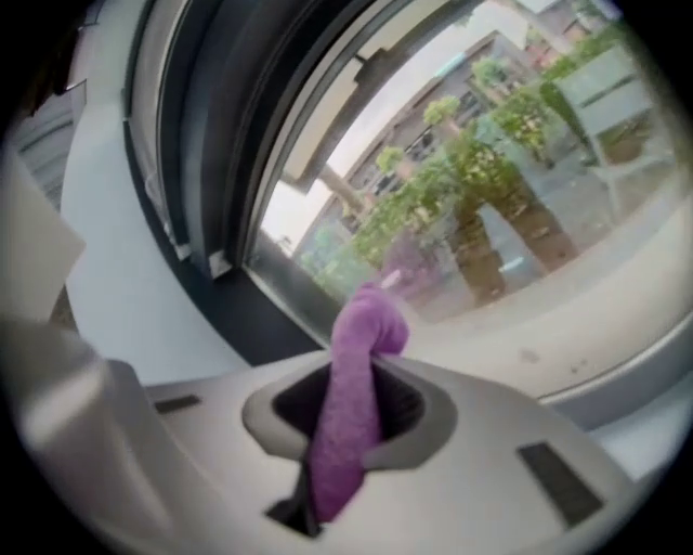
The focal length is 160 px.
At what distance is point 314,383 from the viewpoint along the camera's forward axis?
7.8 centimetres

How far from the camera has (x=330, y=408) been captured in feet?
0.261

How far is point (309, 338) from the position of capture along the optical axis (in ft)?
1.043

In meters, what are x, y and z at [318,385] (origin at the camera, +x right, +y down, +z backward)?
(-0.017, 0.063, -0.082)

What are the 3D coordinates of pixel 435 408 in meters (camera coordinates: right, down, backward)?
(0.032, 0.049, -0.046)

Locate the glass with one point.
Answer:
(509, 206)

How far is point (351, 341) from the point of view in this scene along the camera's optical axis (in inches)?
3.92

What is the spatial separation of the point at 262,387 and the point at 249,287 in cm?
28.5

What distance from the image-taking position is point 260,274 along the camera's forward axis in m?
0.314

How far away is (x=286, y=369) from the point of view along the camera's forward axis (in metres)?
0.076

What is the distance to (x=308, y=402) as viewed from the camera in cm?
7.5

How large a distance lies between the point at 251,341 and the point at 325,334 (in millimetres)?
151

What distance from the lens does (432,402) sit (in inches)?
1.94

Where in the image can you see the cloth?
(369, 323)

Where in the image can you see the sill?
(586, 325)
